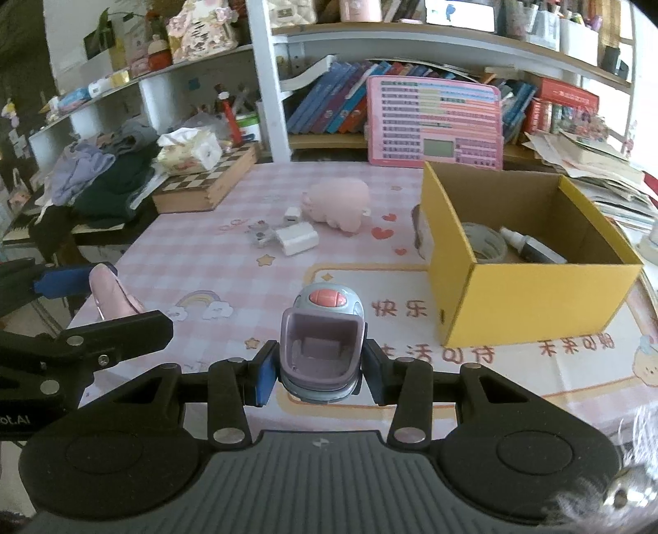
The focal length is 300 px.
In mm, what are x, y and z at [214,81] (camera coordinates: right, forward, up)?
(-347, 849, 647)

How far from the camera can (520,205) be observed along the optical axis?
0.379 metres

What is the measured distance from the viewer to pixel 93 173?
583 mm

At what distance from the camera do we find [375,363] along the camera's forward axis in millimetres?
105

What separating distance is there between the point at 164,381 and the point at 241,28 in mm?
792

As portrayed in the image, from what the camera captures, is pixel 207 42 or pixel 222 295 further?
pixel 207 42

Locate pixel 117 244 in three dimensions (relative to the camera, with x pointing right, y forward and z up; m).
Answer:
(-0.450, 0.582, 0.064)

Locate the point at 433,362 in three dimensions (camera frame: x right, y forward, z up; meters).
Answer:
(0.117, 0.286, -0.091)

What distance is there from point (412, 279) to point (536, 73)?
796mm

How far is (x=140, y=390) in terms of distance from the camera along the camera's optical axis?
7.1cm

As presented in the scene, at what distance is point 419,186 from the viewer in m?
0.567

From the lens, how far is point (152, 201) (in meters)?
0.592

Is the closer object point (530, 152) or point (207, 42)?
point (207, 42)

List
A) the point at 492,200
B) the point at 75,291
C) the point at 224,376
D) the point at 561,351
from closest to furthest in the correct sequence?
the point at 224,376 → the point at 75,291 → the point at 561,351 → the point at 492,200

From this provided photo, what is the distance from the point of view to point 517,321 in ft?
0.847

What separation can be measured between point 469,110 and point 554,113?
0.319 metres

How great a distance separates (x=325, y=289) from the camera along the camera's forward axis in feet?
0.450

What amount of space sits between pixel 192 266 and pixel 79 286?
300mm

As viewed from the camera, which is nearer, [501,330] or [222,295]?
[501,330]

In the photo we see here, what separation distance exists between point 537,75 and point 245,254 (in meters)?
0.857

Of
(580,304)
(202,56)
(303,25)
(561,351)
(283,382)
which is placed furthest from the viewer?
(202,56)

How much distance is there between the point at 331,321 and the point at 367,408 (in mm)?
176

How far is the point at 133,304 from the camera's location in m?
0.124
